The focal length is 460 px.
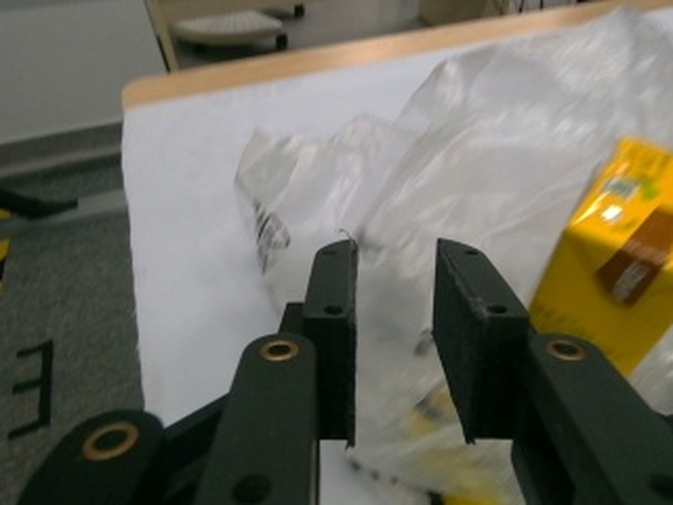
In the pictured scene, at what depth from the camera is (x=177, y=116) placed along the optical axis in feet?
1.29

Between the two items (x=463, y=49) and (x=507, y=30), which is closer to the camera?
(x=463, y=49)

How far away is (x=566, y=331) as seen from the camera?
160 millimetres

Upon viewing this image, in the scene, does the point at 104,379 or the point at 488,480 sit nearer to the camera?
the point at 488,480

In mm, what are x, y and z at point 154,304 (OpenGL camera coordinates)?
(-101, -28, -255)

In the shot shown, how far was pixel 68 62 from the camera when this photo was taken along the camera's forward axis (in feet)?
4.07

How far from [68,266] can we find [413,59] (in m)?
0.99

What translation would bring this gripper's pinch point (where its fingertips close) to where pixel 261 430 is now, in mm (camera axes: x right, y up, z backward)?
(-22, -13, 60)

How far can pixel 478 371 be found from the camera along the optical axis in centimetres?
7.6

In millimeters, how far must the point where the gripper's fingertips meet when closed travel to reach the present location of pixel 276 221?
105

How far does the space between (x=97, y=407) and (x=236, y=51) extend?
4.807ft

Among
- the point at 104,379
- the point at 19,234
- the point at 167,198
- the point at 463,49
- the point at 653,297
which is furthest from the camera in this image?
the point at 19,234

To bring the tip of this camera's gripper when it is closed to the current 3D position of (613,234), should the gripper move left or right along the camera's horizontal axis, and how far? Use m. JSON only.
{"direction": "right", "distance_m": 0.070}

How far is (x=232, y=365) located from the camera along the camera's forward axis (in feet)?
0.75

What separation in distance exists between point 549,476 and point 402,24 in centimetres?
220.9

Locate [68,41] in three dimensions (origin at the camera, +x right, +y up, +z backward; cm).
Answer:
(-70.4, 55.6, -121.0)

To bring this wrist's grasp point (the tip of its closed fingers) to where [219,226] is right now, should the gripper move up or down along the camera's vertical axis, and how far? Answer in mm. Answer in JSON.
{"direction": "up", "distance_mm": 24}

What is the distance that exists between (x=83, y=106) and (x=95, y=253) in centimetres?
49.0

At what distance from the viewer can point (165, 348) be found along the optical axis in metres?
0.24

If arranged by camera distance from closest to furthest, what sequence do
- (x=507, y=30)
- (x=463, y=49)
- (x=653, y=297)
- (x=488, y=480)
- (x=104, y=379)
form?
(x=653, y=297), (x=488, y=480), (x=463, y=49), (x=507, y=30), (x=104, y=379)

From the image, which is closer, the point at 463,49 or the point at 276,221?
the point at 276,221

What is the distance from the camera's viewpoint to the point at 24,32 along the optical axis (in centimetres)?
116.5

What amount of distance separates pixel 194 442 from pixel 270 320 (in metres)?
0.18

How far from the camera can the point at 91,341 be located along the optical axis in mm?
959

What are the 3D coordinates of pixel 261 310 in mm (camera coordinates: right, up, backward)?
(-41, -31, -250)

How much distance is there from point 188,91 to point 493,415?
45.4cm

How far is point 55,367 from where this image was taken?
92.1cm
